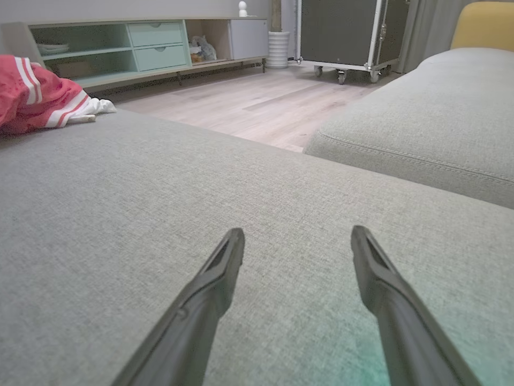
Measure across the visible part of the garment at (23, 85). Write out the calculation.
Physical span ~ 8.2 cm
Opposite edges: (18, 57), (33, 130)
Apparent span = sqrt((33 - 18)**2 + (130 - 57)**2) = 75 px
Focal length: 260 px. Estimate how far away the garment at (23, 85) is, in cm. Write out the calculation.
Depth = focal length * physical span / apparent span = 260 * 8.2 / 75 = 28.4 cm
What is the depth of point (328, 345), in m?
0.102
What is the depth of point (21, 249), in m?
0.141
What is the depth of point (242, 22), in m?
2.368
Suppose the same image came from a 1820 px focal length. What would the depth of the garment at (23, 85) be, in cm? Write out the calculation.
Depth = focal length * physical span / apparent span = 1820 * 8.2 / 75 = 199.0 cm
